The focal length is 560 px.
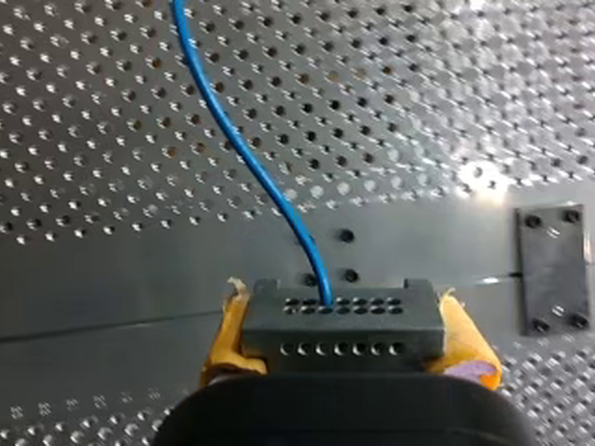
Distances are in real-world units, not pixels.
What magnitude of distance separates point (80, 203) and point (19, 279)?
7.0cm

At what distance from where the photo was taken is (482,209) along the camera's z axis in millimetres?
413

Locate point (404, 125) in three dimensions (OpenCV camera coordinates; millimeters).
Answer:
(78, -71, 404)

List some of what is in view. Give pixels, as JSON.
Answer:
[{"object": "connector", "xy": [341, 326]}]

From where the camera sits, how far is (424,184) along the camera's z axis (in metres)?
0.410

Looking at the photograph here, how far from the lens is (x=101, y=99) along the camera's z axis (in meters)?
0.400

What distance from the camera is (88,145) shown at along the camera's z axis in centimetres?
40.1

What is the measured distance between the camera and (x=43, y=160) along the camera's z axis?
401 millimetres

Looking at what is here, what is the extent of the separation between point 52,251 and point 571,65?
39.7cm

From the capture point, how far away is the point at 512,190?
411 mm

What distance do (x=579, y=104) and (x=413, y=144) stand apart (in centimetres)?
12.7

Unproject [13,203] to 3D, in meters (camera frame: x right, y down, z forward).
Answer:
(-0.196, -0.013, 0.404)

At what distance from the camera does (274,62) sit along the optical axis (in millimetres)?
397

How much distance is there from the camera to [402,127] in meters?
0.404

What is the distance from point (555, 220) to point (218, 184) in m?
0.250
